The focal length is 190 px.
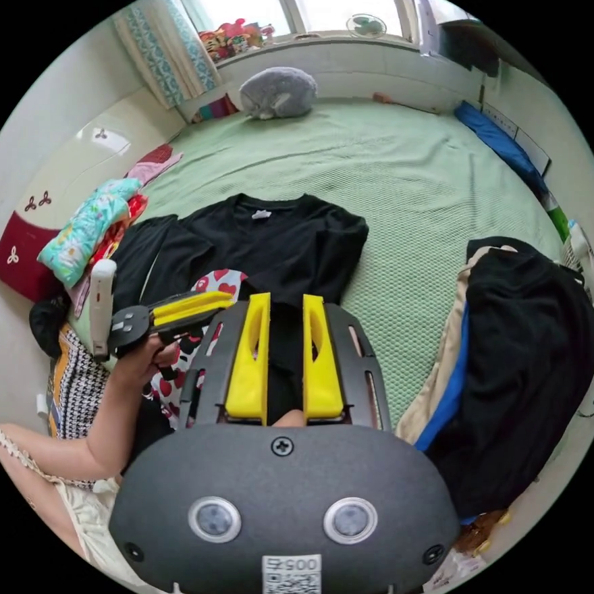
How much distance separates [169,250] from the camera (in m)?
0.359

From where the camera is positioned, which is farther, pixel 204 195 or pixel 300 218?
pixel 204 195

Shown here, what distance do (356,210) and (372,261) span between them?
113 mm

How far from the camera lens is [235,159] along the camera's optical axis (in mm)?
490

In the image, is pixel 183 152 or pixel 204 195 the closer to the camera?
pixel 204 195

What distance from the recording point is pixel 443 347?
173 mm

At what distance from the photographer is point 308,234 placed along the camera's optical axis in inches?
11.97

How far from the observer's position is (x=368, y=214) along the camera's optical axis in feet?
0.982

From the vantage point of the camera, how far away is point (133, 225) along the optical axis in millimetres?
441

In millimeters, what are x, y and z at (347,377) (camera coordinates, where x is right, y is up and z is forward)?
(20, -32, 69)

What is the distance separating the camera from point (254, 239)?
0.327m

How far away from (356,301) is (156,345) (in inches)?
9.73

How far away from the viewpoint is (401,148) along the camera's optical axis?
38.7cm

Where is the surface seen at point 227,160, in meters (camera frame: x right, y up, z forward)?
(-0.226, 0.454, 0.502)

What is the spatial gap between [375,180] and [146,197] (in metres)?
0.833

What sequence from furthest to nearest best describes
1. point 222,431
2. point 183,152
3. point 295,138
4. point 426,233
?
point 183,152
point 295,138
point 426,233
point 222,431

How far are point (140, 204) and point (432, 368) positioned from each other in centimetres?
100.0

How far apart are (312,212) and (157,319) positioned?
295 millimetres

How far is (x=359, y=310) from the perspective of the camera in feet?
0.785

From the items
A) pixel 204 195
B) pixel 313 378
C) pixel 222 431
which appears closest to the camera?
pixel 222 431

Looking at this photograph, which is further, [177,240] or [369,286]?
[177,240]

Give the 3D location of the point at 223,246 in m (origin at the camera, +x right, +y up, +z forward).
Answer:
(-0.139, 0.098, 0.336)

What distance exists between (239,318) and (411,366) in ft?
0.704
